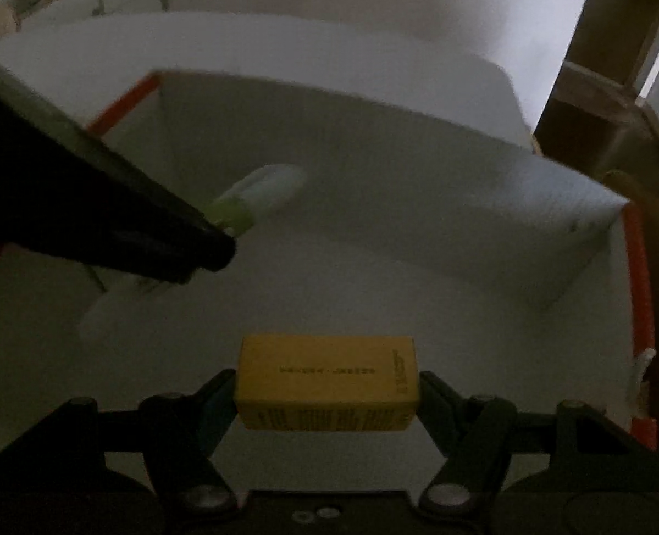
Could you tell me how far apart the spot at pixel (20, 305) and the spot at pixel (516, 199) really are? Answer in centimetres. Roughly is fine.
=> 26 centimetres
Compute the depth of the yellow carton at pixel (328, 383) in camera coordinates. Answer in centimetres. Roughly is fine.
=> 13 centimetres
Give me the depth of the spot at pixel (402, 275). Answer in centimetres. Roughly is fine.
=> 26 centimetres
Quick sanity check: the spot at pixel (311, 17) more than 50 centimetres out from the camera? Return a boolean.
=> true
